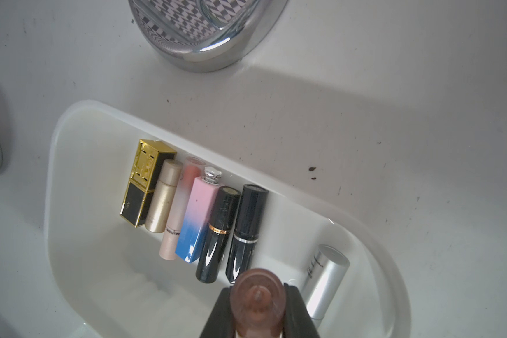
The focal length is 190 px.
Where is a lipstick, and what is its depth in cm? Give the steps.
Position in the image: (222, 219)
Edges: (204, 282), (230, 187)
Apparent size = √((230 - 204)² + (282 - 187)²) = 98 px
Actual size ≈ 8.5 cm
Depth = focal length · actual size / apparent size = 190 · 8.5 / 98 = 16.5 cm
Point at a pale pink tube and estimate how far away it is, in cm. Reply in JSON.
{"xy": [192, 169], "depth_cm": 17.1}
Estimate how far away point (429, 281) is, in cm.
13.5
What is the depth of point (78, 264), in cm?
18.3
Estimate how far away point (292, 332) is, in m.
0.064
